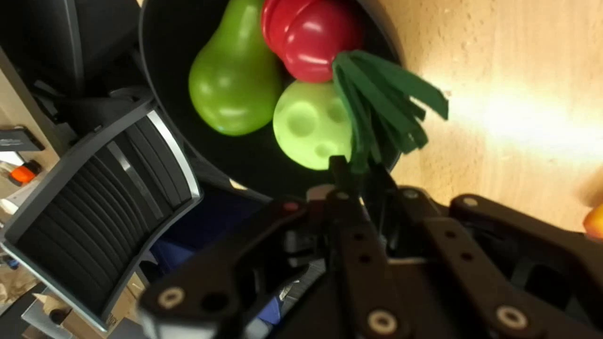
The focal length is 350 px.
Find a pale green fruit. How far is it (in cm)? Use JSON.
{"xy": [308, 127], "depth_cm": 20.4}
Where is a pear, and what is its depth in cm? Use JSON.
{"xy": [235, 80], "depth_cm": 21.1}
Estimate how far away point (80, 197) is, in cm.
96.3
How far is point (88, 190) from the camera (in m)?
0.988
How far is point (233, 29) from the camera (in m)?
0.207
